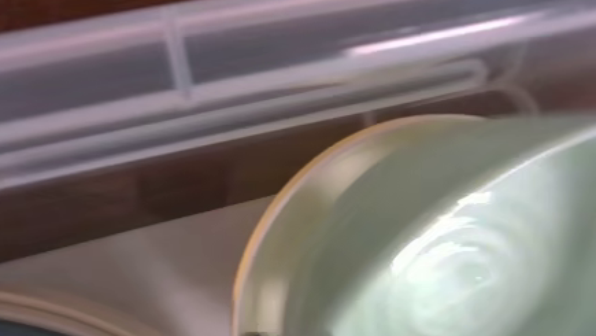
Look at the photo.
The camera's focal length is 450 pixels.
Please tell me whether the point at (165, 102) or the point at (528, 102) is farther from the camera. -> the point at (528, 102)
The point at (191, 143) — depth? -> 171 mm
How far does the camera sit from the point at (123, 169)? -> 167 mm
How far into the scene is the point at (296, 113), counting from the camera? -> 177 mm
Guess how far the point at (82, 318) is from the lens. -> 166 mm
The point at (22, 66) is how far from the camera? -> 158 mm
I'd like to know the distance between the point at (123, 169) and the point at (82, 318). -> 60 mm
